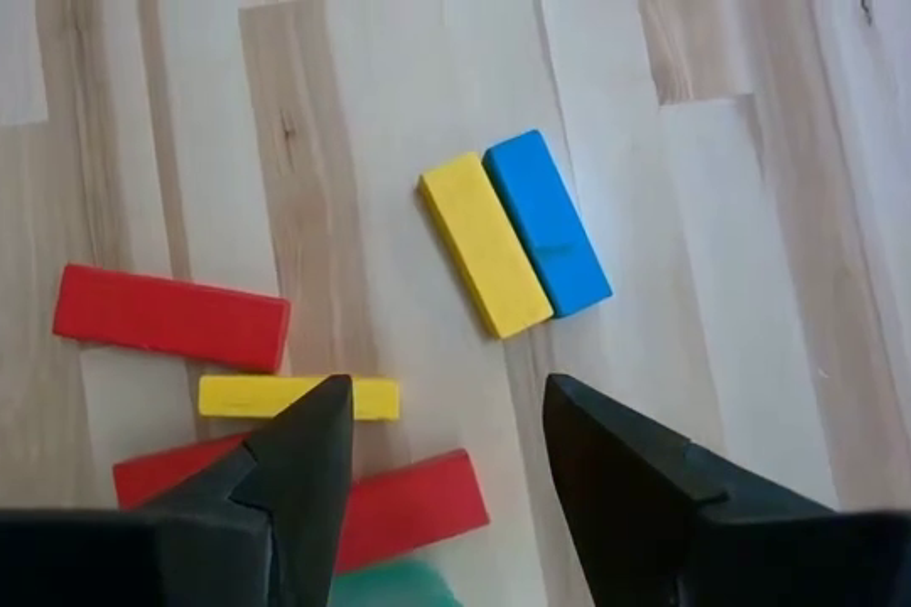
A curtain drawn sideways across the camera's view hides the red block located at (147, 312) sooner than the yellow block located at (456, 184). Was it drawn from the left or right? left
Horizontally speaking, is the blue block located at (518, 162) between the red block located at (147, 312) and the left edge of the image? no
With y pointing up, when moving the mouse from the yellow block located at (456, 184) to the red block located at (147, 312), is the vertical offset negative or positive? negative
